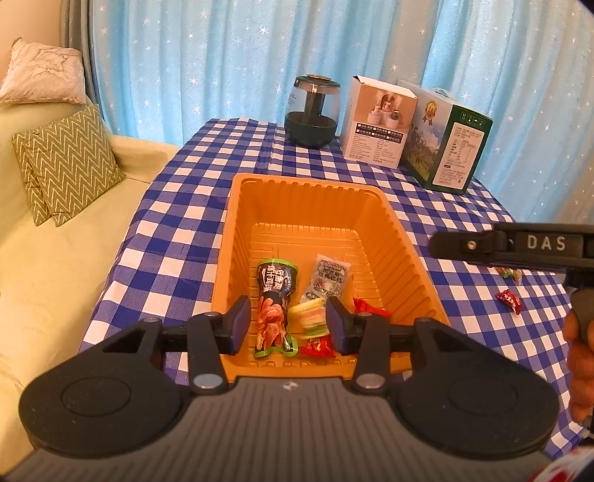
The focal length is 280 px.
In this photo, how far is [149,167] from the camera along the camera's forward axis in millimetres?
1001

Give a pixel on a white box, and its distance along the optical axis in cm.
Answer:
[379,122], 55.8 cm

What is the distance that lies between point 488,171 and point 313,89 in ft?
2.39

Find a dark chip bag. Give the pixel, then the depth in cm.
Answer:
(275, 304), 27.0 cm

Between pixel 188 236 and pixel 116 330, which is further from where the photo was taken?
pixel 188 236

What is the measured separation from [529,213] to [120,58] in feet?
6.11

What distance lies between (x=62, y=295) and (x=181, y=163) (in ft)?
1.78

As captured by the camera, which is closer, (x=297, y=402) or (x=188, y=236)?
(x=297, y=402)

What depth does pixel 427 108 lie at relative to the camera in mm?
526

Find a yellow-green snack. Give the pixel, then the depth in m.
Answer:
(308, 319), 0.265 m

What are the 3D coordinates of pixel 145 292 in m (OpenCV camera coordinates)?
(-0.165, 0.065, 0.278)

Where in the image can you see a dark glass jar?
(312, 111)

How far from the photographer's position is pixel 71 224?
768 millimetres

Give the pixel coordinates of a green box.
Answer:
(446, 145)

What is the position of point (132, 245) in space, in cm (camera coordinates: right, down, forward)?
(-21.0, 1.3, 32.2)

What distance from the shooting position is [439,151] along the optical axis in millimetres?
510

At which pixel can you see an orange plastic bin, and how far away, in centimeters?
[297, 193], 38.4 centimeters

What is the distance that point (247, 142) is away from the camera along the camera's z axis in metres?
0.61

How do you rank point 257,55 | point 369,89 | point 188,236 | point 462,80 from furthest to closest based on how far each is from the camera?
point 257,55
point 462,80
point 369,89
point 188,236

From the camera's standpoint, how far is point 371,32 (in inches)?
26.41

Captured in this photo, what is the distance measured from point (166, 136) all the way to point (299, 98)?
753 mm

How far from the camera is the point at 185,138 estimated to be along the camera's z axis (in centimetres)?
104.7

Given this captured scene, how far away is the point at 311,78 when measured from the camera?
0.56 m
